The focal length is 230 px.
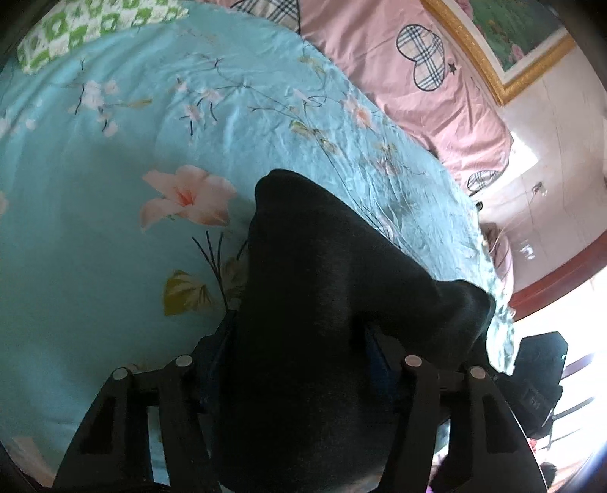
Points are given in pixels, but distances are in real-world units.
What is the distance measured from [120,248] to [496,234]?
72.30 inches

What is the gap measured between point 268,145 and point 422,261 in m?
0.23

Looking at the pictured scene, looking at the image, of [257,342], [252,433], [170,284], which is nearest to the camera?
[252,433]

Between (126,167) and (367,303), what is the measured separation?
16.4 cm

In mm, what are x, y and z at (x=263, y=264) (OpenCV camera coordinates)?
(-15, 5, 100)

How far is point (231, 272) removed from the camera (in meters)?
0.13

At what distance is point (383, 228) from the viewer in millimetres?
268

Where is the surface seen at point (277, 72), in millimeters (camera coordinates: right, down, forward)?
(-34, -298, 296)

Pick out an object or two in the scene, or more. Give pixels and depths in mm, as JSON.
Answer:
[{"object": "black pants", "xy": [326, 303], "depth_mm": 89}, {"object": "turquoise floral bed sheet", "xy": [114, 246], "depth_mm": 94}]

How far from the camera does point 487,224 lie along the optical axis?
1.20 m

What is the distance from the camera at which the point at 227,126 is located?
18.6cm

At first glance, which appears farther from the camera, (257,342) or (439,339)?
(439,339)

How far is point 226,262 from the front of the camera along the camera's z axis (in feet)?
0.43

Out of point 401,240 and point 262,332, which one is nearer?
point 262,332

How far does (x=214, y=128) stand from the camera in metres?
0.18

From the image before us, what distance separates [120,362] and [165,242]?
0.07 m

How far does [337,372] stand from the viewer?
0.08m

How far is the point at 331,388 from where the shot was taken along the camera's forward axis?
7.4cm
